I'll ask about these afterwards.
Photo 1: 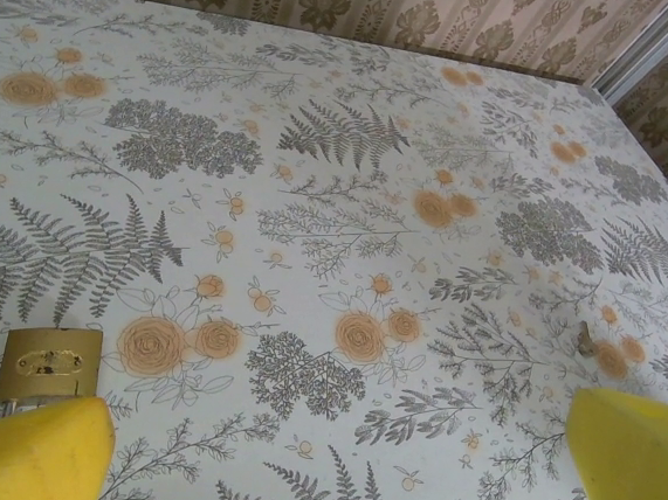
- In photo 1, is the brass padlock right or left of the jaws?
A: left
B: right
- A
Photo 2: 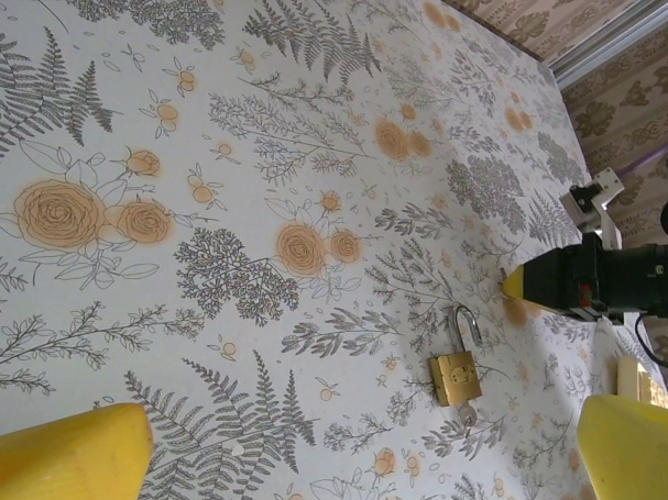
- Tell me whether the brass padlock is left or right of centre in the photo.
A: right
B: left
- A
